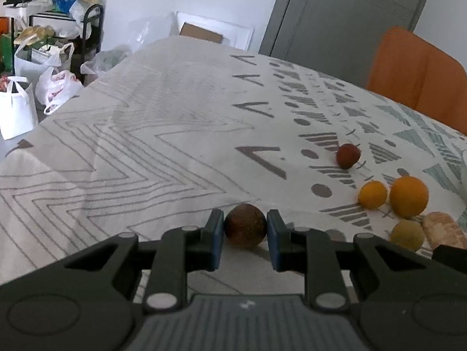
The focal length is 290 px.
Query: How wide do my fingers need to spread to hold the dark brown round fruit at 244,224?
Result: About 0.9 in
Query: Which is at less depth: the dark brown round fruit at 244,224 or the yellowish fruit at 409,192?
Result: The dark brown round fruit
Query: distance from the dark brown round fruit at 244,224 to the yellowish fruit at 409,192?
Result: About 6.6 in
